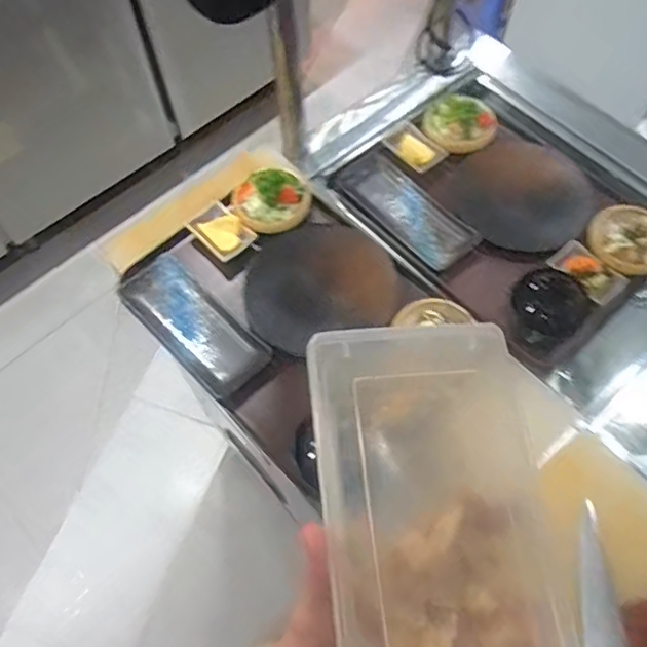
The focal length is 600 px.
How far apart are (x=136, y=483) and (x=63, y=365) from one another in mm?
403

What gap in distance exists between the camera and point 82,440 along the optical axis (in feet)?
5.456

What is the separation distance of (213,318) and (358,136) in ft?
1.306

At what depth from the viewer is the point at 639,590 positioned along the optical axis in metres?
0.614

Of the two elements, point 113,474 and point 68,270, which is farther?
point 68,270

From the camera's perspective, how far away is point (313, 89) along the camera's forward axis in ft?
6.910

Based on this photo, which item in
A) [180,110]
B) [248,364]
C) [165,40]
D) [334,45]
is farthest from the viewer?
[334,45]

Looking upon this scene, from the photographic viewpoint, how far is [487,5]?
2143 mm

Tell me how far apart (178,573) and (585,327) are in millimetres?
1150

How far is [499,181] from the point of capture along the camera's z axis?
0.874 m

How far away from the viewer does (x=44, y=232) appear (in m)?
1.691

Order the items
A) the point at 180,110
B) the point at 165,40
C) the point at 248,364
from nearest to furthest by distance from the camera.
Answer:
the point at 248,364
the point at 165,40
the point at 180,110

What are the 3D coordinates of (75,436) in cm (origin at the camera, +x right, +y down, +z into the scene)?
(-68.5, 31.3, 165.4)

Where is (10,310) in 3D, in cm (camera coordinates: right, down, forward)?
(-88.8, -3.6, 170.1)

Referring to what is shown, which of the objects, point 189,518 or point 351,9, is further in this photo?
point 351,9

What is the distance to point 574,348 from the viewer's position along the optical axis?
77.8 cm

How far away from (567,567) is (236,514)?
0.989m

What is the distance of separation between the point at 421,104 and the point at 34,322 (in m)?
1.252

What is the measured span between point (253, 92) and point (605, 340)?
138.4 centimetres

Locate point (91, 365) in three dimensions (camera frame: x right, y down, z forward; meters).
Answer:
(-0.634, 0.114, 1.639)

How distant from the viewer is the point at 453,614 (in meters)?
0.326

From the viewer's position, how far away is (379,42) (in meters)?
2.040

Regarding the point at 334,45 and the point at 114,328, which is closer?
the point at 114,328
